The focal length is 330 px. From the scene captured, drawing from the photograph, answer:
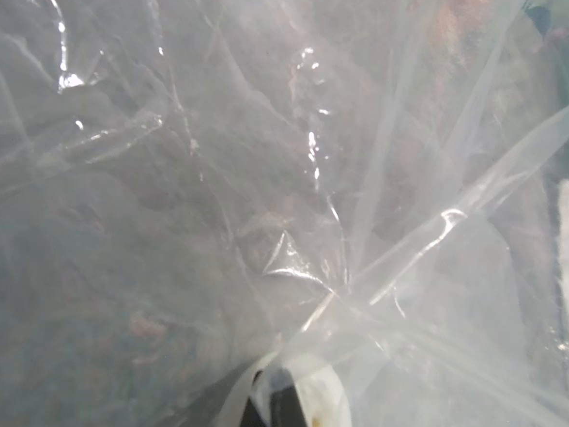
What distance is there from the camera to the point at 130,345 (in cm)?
9.6

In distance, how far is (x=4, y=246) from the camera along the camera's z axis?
83 mm

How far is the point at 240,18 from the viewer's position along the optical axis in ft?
0.44

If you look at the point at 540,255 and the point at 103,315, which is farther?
the point at 540,255

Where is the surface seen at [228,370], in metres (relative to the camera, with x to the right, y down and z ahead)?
(-0.019, 0.049, 0.111)

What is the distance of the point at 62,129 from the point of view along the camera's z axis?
0.09 m

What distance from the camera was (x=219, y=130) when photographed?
12.1 cm

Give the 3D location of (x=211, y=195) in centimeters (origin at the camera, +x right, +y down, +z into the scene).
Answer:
(-2.6, -0.6, 11.6)

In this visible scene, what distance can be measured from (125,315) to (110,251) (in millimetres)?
18

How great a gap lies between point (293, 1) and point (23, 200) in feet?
0.44

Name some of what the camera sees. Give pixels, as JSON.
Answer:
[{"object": "round white valve disc", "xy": [326, 412]}]

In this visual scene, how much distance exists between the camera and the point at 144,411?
3.78 inches

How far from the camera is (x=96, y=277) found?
9.4 cm

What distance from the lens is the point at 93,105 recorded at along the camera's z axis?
9.8cm

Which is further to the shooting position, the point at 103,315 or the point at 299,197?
the point at 299,197

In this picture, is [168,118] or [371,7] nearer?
[168,118]

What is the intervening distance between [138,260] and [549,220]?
0.960ft

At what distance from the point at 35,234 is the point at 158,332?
4.3cm
